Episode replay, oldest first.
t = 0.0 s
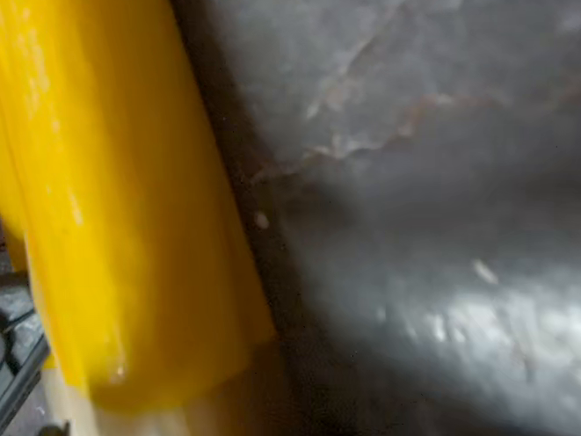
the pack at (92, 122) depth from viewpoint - 8.3cm.
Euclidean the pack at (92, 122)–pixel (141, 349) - 3.1cm.
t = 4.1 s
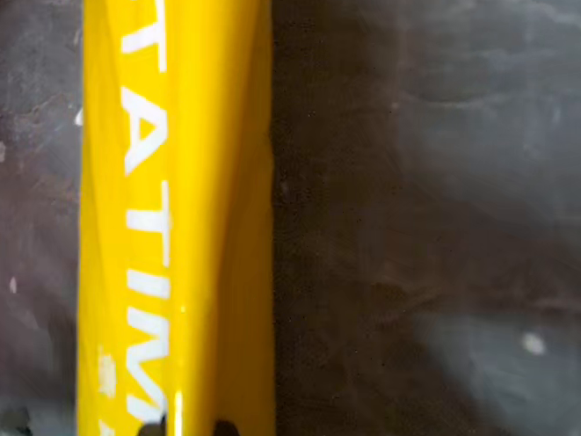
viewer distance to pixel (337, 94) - 12.7cm.
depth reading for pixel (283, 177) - 13.5cm.
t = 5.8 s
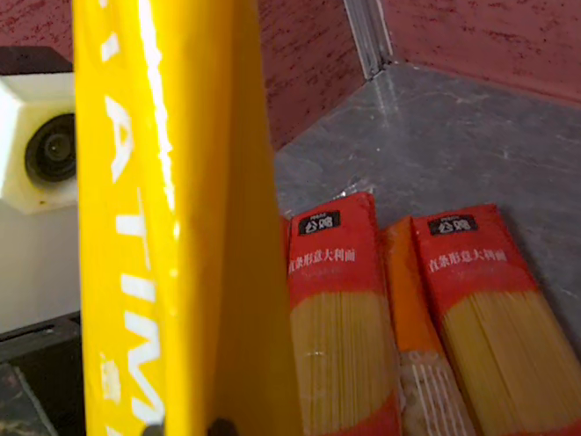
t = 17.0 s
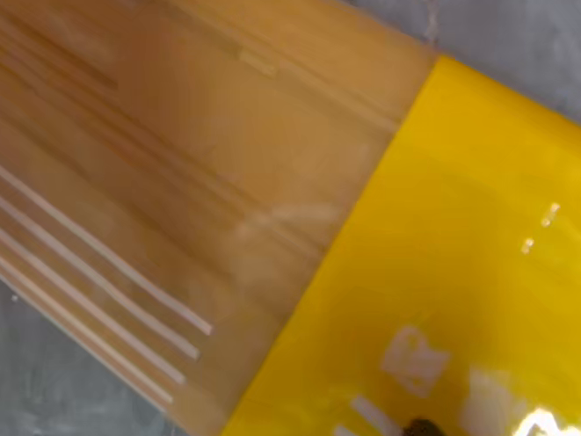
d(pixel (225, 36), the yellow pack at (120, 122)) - 2.5cm.
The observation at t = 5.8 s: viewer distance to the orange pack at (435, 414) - 44.9cm.
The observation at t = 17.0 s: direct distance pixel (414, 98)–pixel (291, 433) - 6.0cm.
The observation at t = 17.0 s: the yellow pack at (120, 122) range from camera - 11.0cm.
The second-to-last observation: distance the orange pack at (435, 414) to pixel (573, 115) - 38.3cm.
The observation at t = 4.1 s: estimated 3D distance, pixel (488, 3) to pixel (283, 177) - 5.2cm.
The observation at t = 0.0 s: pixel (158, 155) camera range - 8.6cm.
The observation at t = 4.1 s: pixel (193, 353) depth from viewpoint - 8.3cm.
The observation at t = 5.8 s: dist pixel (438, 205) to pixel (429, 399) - 24.0cm.
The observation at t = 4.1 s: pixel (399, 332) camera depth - 12.4cm.
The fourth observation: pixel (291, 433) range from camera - 11.5cm.
